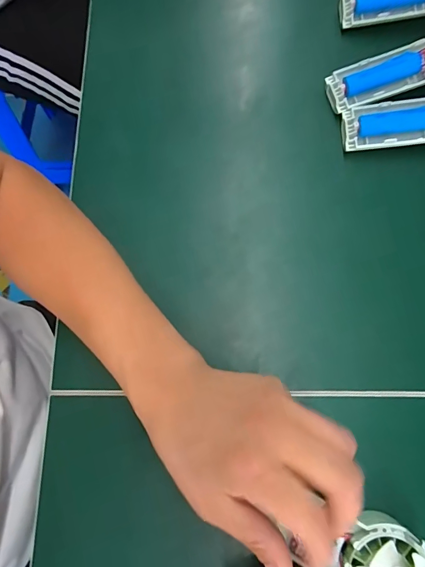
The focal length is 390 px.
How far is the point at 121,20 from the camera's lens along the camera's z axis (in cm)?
45.4

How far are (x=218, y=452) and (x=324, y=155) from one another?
27.6cm

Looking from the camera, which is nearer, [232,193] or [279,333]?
[279,333]

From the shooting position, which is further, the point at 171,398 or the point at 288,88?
the point at 288,88

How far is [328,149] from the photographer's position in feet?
1.168

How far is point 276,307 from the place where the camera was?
32.7 centimetres

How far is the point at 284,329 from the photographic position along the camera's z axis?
12.69 inches

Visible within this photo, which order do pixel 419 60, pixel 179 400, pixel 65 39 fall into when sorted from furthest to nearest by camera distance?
1. pixel 65 39
2. pixel 419 60
3. pixel 179 400

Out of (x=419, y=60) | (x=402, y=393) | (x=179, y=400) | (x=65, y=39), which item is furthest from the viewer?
(x=65, y=39)

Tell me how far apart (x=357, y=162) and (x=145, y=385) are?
0.268m

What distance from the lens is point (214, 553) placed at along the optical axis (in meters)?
0.287

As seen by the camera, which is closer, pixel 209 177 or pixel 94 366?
pixel 94 366

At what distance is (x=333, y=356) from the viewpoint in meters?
0.314

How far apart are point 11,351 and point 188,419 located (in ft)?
0.695

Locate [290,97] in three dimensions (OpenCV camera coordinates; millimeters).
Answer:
(76, -179, 373)

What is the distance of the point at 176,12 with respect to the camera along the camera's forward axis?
18.32 inches

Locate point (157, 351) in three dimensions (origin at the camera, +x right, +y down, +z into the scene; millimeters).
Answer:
(-35, 44, 248)

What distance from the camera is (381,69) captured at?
1.150ft

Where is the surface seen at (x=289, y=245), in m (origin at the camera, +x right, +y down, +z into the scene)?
(0.068, -0.033, 0.340)

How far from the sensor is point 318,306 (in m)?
0.325

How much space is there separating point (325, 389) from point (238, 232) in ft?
0.501
